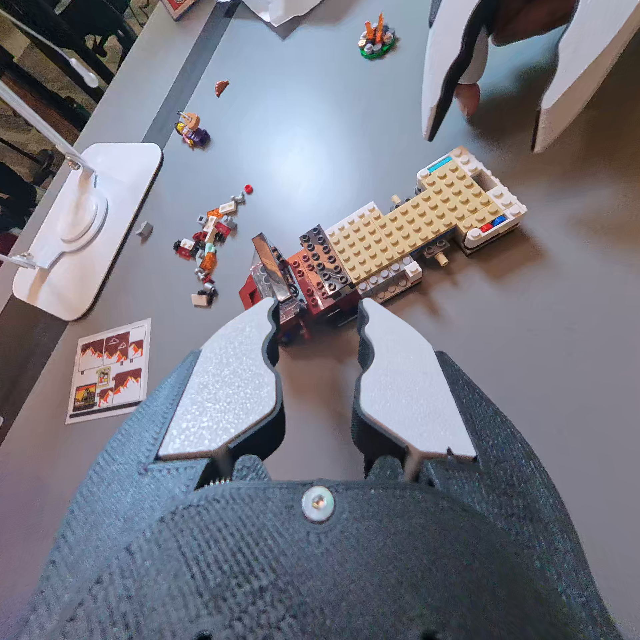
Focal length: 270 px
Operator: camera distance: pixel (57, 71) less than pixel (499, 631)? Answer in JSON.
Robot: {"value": false}
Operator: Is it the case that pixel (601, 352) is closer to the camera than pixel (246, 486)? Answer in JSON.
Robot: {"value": false}
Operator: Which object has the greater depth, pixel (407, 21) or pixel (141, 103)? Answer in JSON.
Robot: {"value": "pixel (141, 103)"}
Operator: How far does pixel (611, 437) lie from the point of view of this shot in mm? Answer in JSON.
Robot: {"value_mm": 134}
